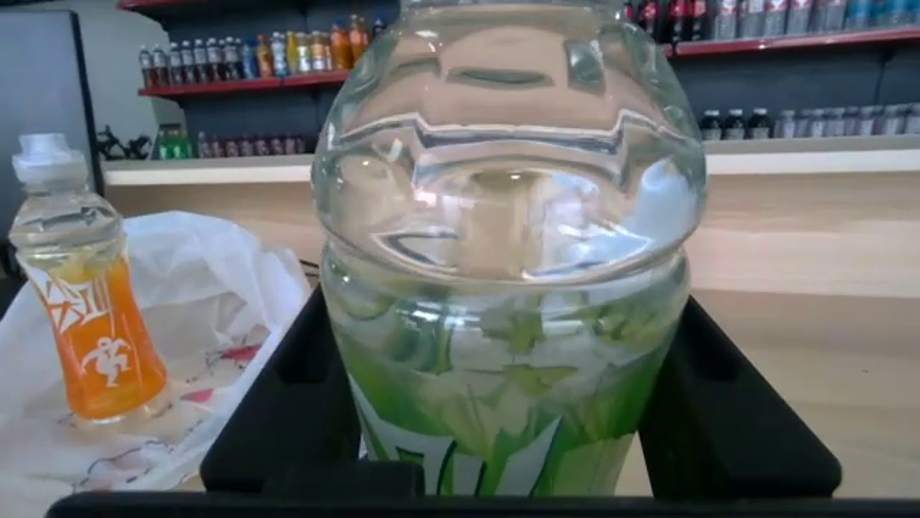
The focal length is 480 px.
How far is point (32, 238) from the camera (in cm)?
35.2
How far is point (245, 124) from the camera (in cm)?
231.3
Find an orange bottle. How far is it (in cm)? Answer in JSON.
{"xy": [112, 367], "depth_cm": 38.4}
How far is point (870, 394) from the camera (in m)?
0.404
